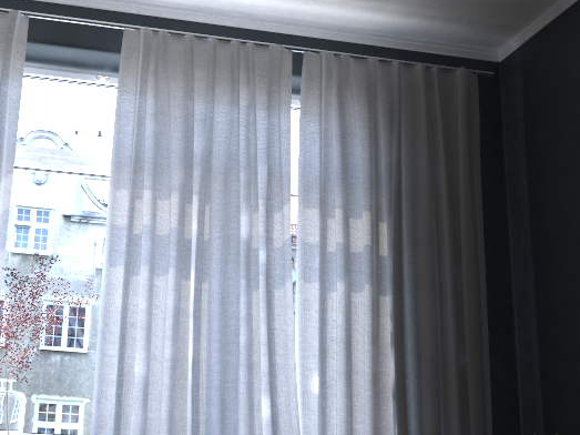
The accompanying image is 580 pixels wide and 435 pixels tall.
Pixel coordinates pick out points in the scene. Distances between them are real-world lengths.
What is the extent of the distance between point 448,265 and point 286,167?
2.91 ft

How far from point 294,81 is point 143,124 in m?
0.97

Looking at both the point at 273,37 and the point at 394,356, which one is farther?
the point at 273,37

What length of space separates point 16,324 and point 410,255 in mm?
1879

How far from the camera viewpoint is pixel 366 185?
15.6 ft

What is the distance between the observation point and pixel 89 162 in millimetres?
4755

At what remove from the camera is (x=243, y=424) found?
426 centimetres

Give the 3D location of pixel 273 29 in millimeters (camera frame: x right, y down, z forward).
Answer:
(-85, -961, 5006)

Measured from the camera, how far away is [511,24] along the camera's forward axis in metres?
5.07

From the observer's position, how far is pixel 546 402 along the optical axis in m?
4.69

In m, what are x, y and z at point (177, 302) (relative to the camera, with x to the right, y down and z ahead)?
(-0.49, 0.37, 4.30)

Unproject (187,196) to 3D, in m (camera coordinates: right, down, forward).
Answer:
(-0.46, -0.09, 4.42)

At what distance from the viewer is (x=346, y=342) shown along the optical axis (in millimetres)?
4520

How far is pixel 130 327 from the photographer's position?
4199 mm

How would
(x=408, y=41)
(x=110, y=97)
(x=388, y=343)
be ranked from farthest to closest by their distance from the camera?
1. (x=408, y=41)
2. (x=110, y=97)
3. (x=388, y=343)

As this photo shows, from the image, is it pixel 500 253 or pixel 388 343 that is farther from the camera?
pixel 500 253

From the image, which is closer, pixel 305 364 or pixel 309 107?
pixel 305 364

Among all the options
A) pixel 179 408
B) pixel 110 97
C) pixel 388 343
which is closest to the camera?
pixel 179 408

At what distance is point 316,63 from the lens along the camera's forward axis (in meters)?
4.85

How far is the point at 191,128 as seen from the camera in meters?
4.52

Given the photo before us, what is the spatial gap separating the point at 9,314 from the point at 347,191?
167 cm

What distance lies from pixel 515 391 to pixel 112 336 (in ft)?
6.56

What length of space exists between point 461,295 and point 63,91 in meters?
2.18
